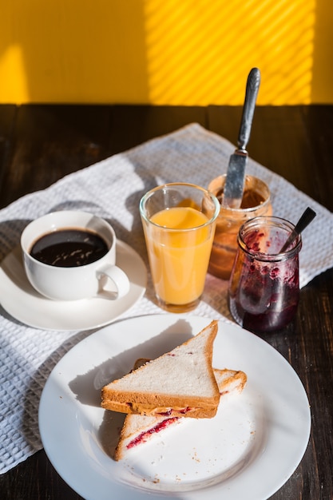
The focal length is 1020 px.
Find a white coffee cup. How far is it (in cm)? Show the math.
Position in the image: (77, 274)
Opposite edges: (24, 229), (127, 292)
Apparent size = √((127 - 24)² + (292 - 229)²) = 121 px
Actual size ≈ 12.6 cm
Distance = focal length · actual size / apparent size = 1020 · 12.6 / 121 = 106.2 cm
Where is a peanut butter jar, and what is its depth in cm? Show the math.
Position in the image: (235, 221)
Opposite edges: (213, 274), (254, 176)
Apparent size = √((254 - 213)² + (274 - 176)²) = 106 px
Actual size ≈ 11.5 cm
Distance = focal length · actual size / apparent size = 1020 · 11.5 / 106 = 110.7 cm
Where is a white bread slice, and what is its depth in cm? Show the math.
Position in the image: (159, 423)
Opposite edges: (114, 452), (243, 374)
Apparent size = √((243 - 114)² + (452 - 374)²) = 151 px
Actual size ≈ 14.2 cm
Distance = focal length · actual size / apparent size = 1020 · 14.2 / 151 = 95.9 cm
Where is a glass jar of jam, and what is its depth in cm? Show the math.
Position in the image: (264, 275)
Opposite edges: (260, 332), (269, 217)
Apparent size = √((269 - 260)² + (332 - 217)²) = 115 px
Actual size ≈ 11.9 cm
Distance = focal length · actual size / apparent size = 1020 · 11.9 / 115 = 105.5 cm
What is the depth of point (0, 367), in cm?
103.3
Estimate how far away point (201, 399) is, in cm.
96.2
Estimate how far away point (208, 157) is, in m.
1.319
